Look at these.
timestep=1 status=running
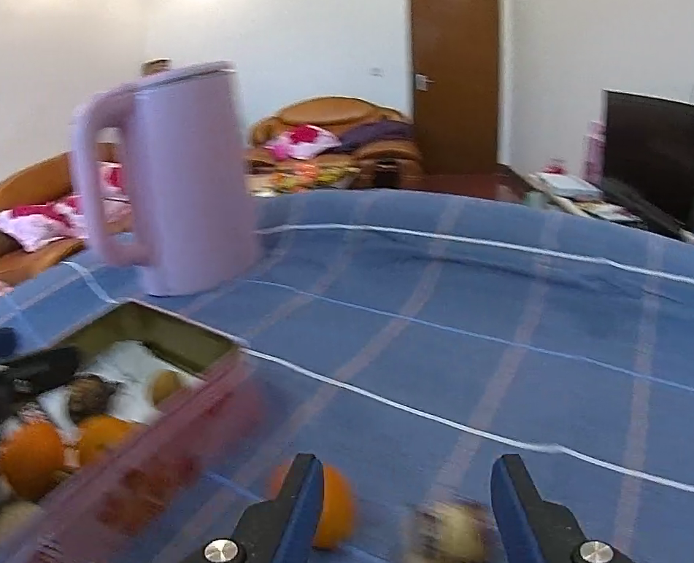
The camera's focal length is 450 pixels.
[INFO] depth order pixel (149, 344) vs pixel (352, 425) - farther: Pixel (149, 344).
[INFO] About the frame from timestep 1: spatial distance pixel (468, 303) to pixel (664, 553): 231 mm.
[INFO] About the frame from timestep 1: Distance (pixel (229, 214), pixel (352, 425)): 265 mm.
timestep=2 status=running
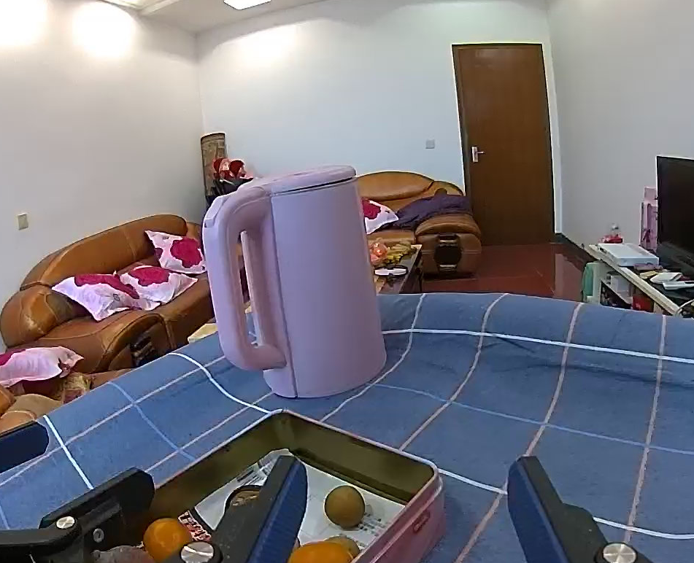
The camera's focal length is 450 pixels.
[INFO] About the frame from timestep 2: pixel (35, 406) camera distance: 892 mm.
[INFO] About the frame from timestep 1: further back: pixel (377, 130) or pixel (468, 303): Pixel (377, 130).
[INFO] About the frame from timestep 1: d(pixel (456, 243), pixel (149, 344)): 261 mm.
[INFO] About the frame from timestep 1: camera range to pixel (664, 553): 130 mm.
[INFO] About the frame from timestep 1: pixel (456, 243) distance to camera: 367 mm.
